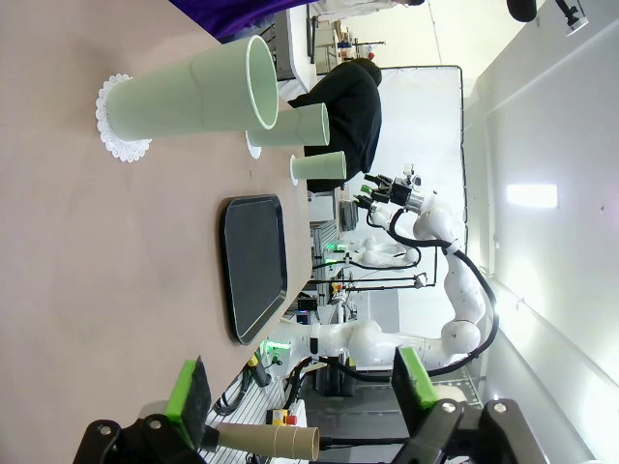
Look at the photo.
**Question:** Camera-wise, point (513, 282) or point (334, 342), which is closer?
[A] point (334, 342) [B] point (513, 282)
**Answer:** A

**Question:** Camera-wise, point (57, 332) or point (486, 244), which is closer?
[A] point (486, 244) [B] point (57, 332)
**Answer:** B

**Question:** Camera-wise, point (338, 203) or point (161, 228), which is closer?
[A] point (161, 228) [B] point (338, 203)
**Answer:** A

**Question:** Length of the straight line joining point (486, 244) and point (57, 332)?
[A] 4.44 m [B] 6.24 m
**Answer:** A

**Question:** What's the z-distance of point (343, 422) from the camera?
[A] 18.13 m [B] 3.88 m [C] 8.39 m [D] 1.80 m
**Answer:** B

